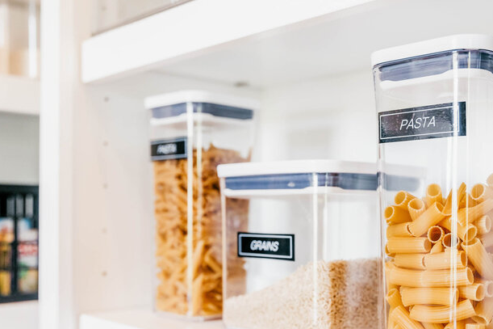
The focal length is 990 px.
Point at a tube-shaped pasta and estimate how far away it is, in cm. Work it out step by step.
Pixel: (430, 277)
Edges: (388, 277), (473, 277)
Apparent size = 473 - 388 = 85 px
Real size ≈ 6.0 cm
Depth = focal length × real size / apparent size = 990 × 6.0 / 85 = 69.9 cm
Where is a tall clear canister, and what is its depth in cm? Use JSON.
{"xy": [453, 200], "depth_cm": 69.8}
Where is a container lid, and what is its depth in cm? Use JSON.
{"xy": [453, 45], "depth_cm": 69.6}
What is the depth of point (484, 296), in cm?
69.6
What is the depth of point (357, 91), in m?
1.038
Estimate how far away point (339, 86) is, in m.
1.062
